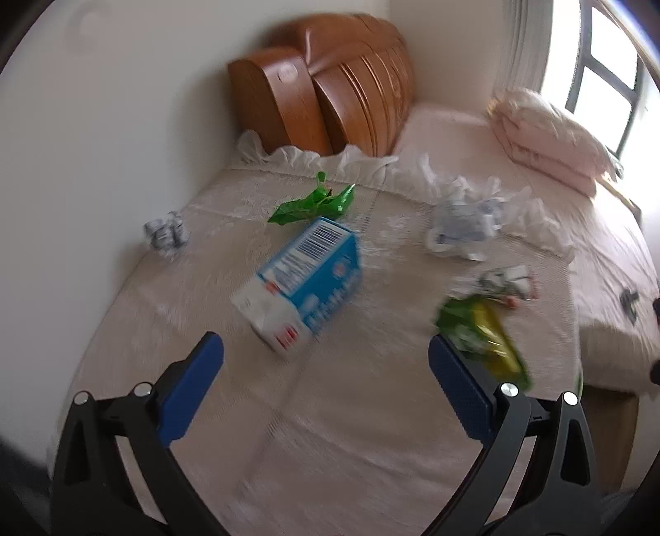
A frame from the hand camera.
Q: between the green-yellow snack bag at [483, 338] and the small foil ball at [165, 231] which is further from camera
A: the small foil ball
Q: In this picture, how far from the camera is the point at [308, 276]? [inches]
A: 7.1in
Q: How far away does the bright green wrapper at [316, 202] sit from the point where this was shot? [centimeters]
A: 27.0cm
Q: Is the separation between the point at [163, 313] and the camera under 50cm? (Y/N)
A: Y
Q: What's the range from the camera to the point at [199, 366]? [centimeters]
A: 8.5cm
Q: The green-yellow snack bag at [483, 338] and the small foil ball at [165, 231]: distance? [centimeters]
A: 37.5cm
